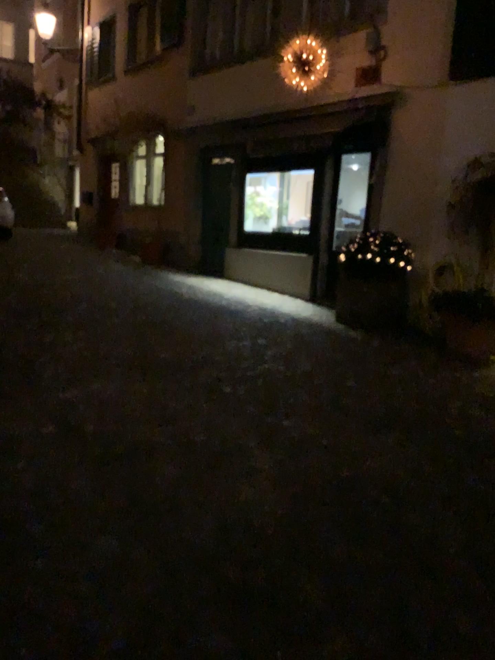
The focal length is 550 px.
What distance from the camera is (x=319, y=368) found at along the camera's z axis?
15.8 ft

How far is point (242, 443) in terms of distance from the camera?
322 centimetres

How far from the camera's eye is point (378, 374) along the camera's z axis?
4.80 metres

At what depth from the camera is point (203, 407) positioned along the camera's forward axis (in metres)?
3.73

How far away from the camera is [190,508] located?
252cm

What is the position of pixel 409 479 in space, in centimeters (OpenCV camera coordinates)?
(86, 82, 291)

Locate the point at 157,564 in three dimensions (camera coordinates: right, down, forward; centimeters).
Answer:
(-34, 92, 212)

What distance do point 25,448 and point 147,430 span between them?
0.68m

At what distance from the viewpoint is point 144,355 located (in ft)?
15.4

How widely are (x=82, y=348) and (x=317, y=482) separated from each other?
269cm

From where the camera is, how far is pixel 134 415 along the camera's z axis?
3496mm

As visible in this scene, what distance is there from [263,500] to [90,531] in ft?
2.63

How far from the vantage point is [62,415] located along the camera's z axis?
3420 mm

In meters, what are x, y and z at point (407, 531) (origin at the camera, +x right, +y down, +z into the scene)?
(0.70, 0.91, 2.43)

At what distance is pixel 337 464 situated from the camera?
3.05m
